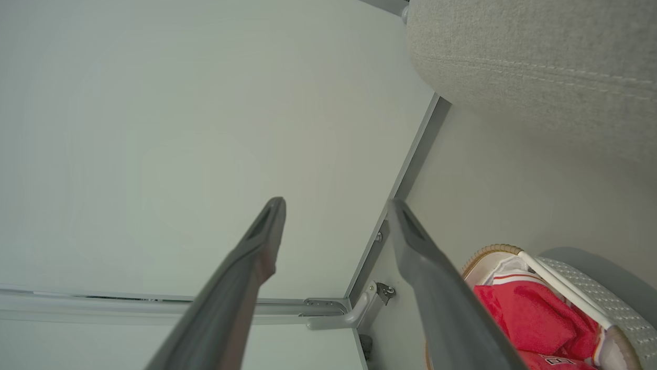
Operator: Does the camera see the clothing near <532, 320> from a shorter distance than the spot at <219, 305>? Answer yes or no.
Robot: No
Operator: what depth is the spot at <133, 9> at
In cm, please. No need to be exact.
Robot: ~47 cm
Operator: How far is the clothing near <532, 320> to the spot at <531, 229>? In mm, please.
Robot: ~210 mm
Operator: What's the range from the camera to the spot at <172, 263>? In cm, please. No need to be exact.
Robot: ~77 cm
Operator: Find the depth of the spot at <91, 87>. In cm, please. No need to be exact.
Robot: ~51 cm
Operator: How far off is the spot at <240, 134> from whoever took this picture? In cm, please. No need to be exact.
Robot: ~63 cm
